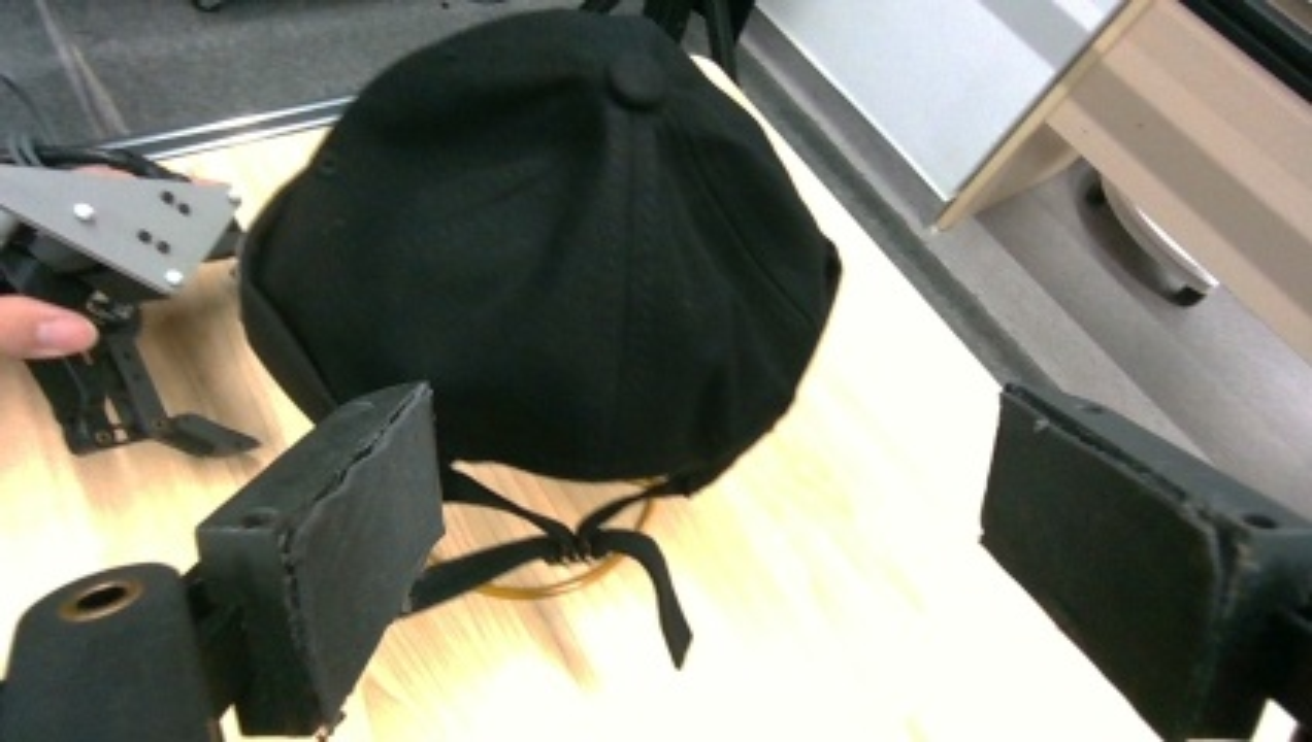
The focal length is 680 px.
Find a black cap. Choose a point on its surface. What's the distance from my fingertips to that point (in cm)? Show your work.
Where the fingertips would meet: pixel (708, 409), depth: about 11.2 cm
Black cap: pixel (539, 245), depth: about 17.6 cm
Ahead = object depth - fingertip depth = 17.6 - 11.2 = 6.4 cm
Right of the fingertips: about -3.9 cm
Down from the fingertips: about -3.9 cm
Distance = sqrt(ahead^2 + right^2 + down^2) = sqrt(6.4^2 + (-3.9)^2 + (-3.9)^2) = 8.4 cm
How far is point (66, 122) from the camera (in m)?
1.114
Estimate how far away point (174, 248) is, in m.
0.272
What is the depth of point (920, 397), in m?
0.489
